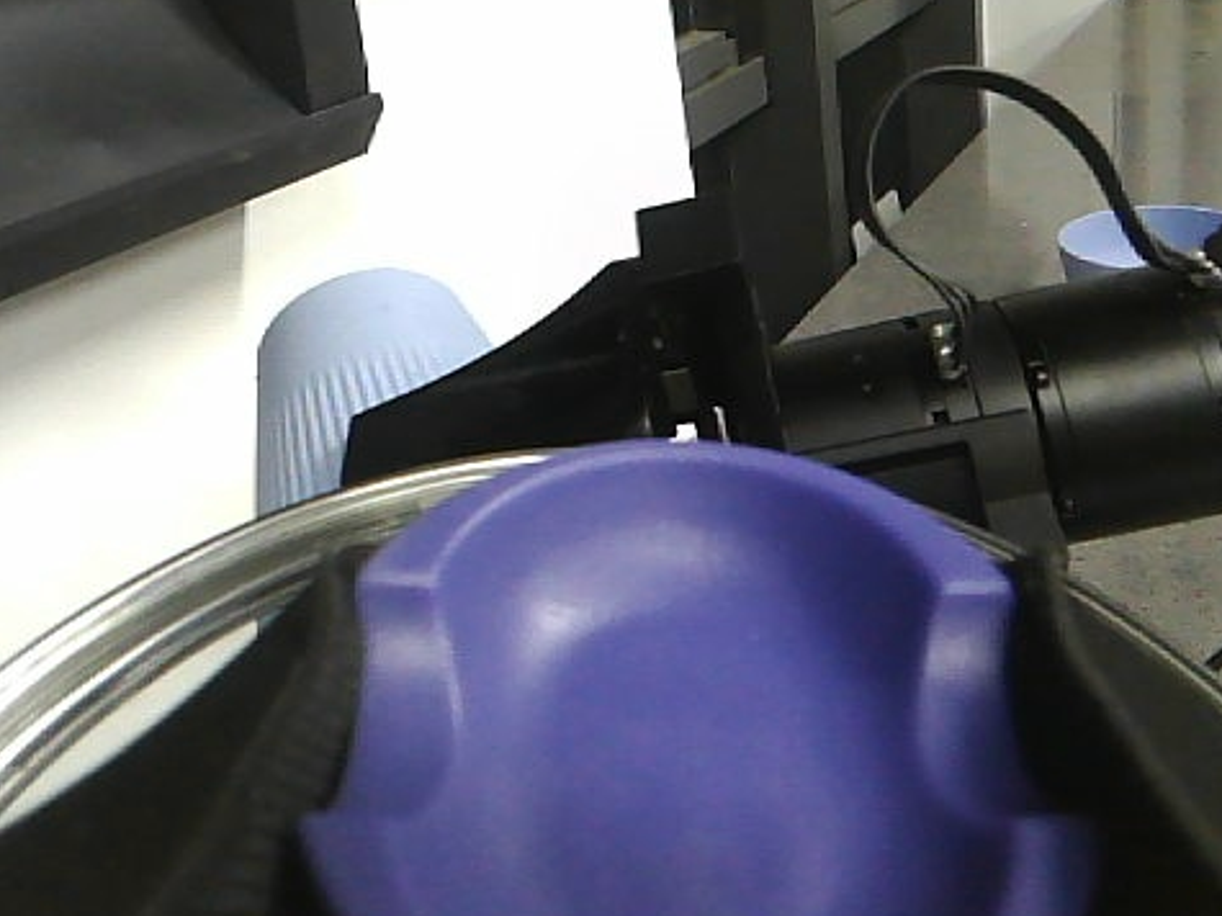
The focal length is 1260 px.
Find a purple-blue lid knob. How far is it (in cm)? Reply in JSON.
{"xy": [683, 696], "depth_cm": 10.0}
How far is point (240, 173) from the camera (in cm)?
42.8
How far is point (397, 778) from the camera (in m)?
0.086
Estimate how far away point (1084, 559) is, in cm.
70.8
